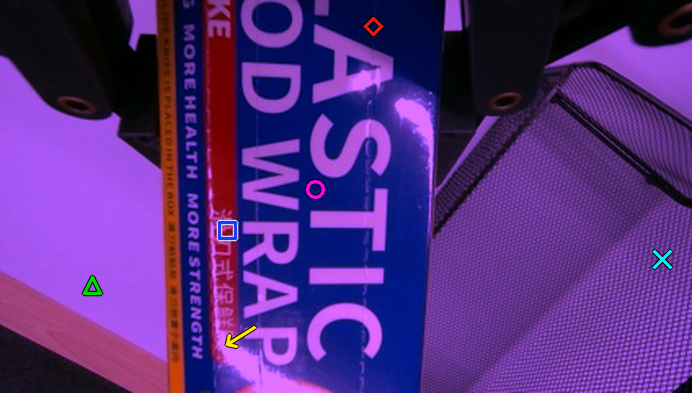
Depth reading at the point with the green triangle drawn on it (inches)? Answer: about 12.4 inches
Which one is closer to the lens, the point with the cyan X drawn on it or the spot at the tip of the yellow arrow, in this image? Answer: the spot at the tip of the yellow arrow
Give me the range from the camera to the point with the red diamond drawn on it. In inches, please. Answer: about 2.7 inches
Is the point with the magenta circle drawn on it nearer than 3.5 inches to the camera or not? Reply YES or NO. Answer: YES
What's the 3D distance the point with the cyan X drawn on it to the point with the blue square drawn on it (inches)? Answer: about 15.1 inches
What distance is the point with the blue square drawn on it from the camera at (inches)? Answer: about 2.8 inches
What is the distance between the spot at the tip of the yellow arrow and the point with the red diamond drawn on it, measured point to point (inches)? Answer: about 2.8 inches
